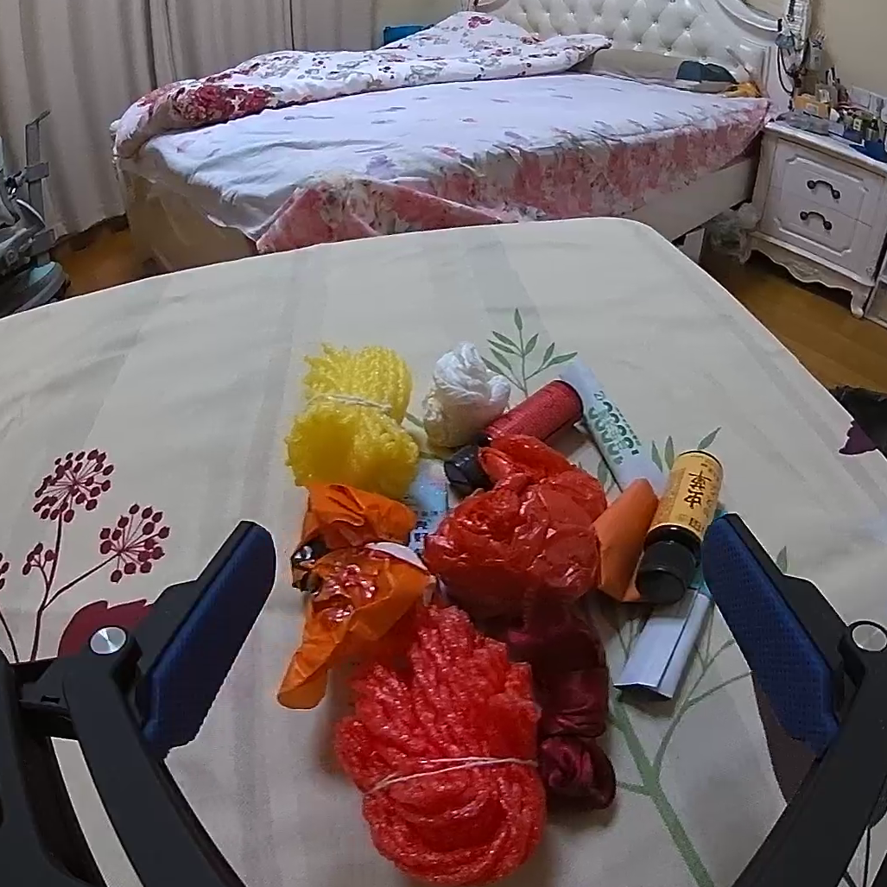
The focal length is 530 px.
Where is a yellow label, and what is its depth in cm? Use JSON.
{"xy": [687, 503], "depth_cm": 18.9}
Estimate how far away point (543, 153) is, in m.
0.832
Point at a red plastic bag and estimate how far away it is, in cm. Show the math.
Pixel: (520, 538)
Edge pixels: (464, 500), (594, 583)
Span in the image = √((594 - 464)² + (583 - 500)²) = 154 px
True span ≈ 5.1 cm
Depth = focal length × true span / span in the image = 530 × 5.1 / 154 = 17.6 cm
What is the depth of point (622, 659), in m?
0.167
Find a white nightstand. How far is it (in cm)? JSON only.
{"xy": [826, 199], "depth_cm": 146.1}
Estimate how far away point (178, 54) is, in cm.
198.2
